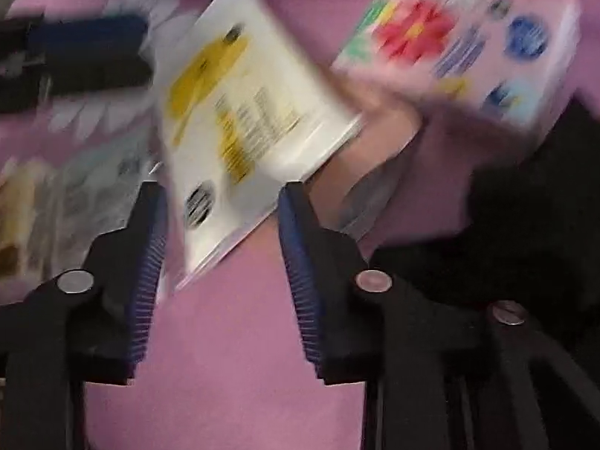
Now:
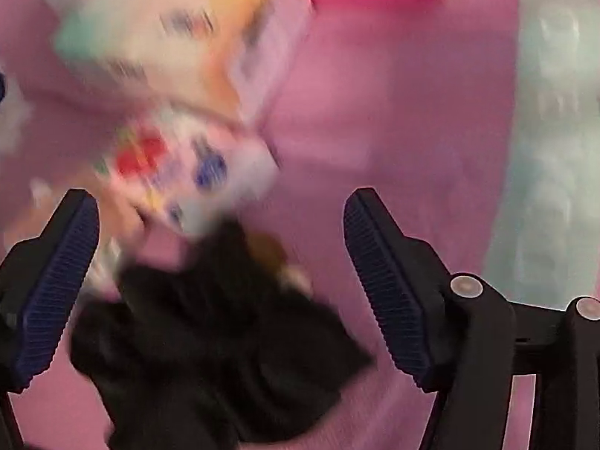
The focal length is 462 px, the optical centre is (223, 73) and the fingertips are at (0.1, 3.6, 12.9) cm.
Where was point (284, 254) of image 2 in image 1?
out of view
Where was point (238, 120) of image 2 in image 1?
out of view
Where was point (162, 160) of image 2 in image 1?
[451, 28]
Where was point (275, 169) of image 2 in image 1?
[580, 37]
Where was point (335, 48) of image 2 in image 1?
out of view
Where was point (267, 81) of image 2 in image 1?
out of view
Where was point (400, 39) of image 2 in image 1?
out of view
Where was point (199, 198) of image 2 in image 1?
[522, 73]
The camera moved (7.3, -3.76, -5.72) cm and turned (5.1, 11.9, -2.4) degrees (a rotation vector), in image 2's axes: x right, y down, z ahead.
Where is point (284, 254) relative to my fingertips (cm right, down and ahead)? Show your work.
Match in image 1: out of view, so can't triangulate
Estimated depth ≈ 16.8 cm
Right of the camera ≈ 2.4 cm
Down from the camera ≈ 7.0 cm
Offset = (right, down, depth) - fingertips = (2.4, 7.0, 16.8) - (0.1, 3.6, 12.9) = (2.3, 3.4, 3.9) cm
Between the fingers? no
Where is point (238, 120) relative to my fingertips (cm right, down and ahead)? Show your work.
Match in image 1: out of view, so can't triangulate
Estimated depth ≈ 21.7 cm
Right of the camera = (x - centre x) · depth / focal length = (238 - 223) · 21.7 / 462 = 0.7 cm
Down from the camera = (y - centre y) · depth / focal length = (120 - 73) · 21.7 / 462 = 2.2 cm
Offset = (right, down, depth) - fingertips = (0.7, 2.2, 21.7) - (0.1, 3.6, 12.9) = (0.6, -1.4, 8.8) cm
Between the fingers? no
